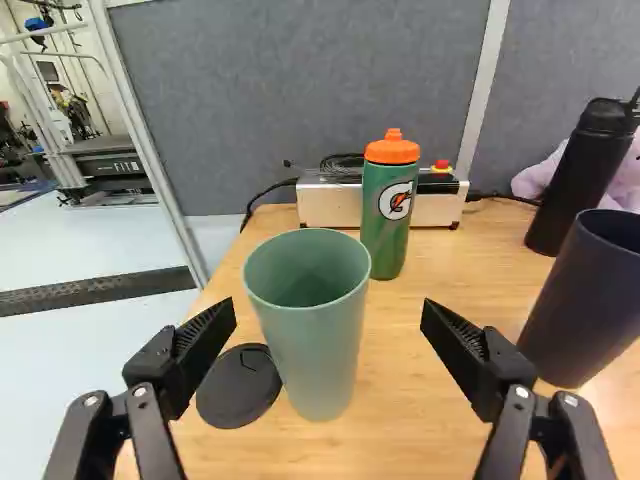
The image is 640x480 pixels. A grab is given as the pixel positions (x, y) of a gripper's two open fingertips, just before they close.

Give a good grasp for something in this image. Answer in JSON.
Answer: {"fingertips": [[238, 310], [368, 330]]}

